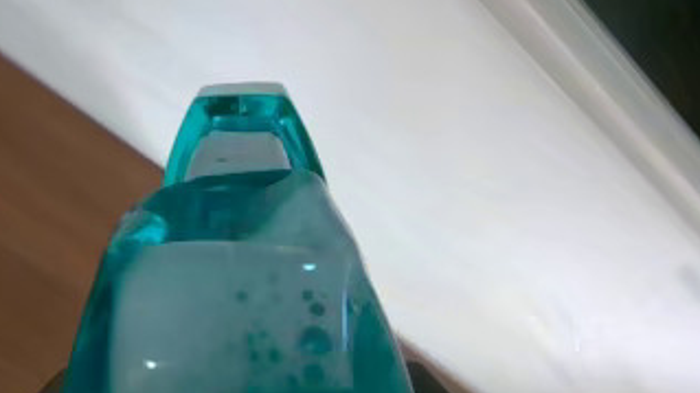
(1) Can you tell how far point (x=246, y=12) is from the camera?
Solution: ~52.3 cm
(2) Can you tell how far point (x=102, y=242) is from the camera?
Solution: ~61.4 cm
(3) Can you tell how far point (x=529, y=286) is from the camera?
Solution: ~74.5 cm
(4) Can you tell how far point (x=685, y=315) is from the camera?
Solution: ~73.5 cm
